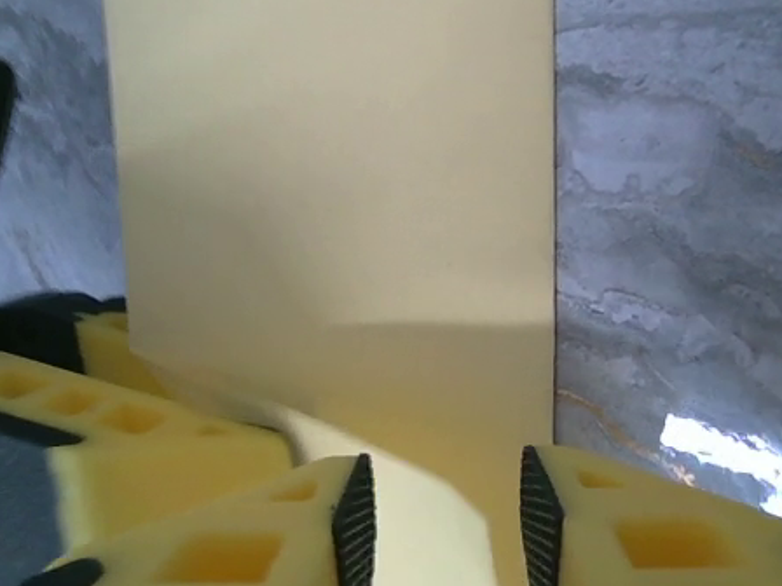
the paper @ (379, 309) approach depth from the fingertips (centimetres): 6
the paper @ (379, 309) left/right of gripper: left
